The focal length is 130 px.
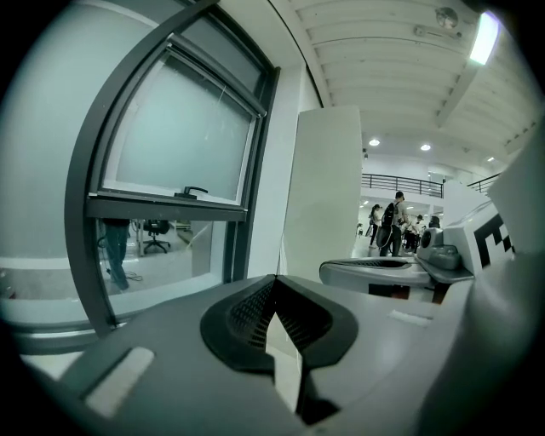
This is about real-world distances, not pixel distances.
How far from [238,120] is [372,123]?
2956 millimetres

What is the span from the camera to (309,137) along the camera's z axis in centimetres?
96.1

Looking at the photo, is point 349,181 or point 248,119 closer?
point 349,181

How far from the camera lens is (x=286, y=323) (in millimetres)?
85

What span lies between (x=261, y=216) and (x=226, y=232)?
40.0 centimetres

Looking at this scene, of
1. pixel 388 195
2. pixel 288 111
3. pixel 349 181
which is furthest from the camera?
pixel 388 195

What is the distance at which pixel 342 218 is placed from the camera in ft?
2.740

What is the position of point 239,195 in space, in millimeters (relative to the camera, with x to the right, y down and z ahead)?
(-305, -182, 1111)

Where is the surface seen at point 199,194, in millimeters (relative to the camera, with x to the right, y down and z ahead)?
(-520, -149, 819)

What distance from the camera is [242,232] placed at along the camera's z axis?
117.5cm

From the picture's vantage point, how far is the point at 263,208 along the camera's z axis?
112.4cm

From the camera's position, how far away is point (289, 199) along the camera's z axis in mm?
1024

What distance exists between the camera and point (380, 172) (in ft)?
11.305

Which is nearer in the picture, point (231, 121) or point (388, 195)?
point (231, 121)

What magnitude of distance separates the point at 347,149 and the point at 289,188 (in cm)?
54.6

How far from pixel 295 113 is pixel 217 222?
126.6 cm

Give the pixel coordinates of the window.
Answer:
(184, 137)

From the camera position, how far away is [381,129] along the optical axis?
2069 millimetres
